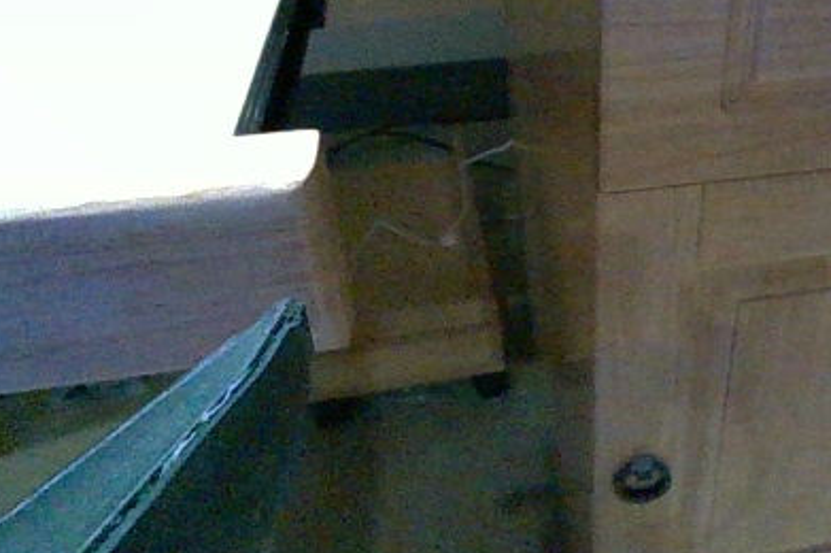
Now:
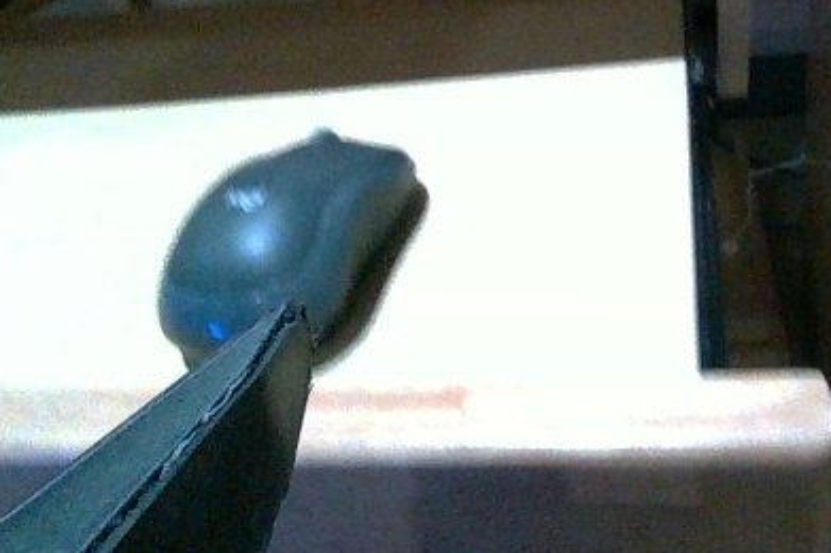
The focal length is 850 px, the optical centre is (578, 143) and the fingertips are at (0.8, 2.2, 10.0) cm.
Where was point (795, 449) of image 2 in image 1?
[274, 188]
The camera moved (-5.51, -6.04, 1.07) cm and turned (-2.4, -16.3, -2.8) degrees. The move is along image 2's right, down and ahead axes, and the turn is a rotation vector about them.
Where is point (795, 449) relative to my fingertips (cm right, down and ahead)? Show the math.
In image 1: (274, 188)
Lens distortion: small
With the camera's turn undone = (274, 188) rotated by (2.4, 16.3, 2.8) degrees = (527, 142)
Parallax in y = 142 - 449 = -307 px
Pixels from centre = 142 - 143 = -1 px
Depth = (focal length * move down - pixels from centre * move ahead) / parallax = (850 * (-6.04) - (-1) * 1.07) / (-307) = (-5134 - (-1.07)) / (-307) = -5132.93 / (-307) = 16.7 cm
Right of the camera = (x - centre x) * depth / focal length = (795 - 578) * 16.7 / 850 = 4.3 cm
Down from the camera = (y - centre y) * depth / focal length = (449 - 143) * 16.7 / 850 = 6.0 cm
Offset = (right, down, depth) - fingertips = (4.3, 6.0, 16.7) - (0.8, 2.2, 10.0) = (3.5, 3.8, 6.7) cm
Between the fingers? no
